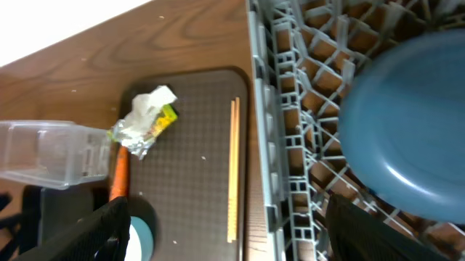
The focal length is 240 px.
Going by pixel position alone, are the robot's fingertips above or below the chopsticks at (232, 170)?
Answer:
The robot's fingertips appear below the chopsticks at (232, 170) in the photo.
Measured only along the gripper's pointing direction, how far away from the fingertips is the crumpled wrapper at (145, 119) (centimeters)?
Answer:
Estimated 36.4 centimeters.
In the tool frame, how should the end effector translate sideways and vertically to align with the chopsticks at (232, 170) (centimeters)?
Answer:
It's 0.3 centimeters right and 16.1 centimeters down.
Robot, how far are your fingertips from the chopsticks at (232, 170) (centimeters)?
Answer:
The gap is 31.0 centimeters.
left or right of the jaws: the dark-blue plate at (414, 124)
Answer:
I'd say right.
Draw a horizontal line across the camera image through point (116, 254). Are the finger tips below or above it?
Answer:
In the camera image, the finger tips are above point (116, 254).
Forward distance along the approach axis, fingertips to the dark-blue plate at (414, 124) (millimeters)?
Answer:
Something like 129 millimeters.
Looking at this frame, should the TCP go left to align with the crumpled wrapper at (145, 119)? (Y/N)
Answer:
Y.
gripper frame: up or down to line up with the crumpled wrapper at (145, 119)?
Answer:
Shift down.
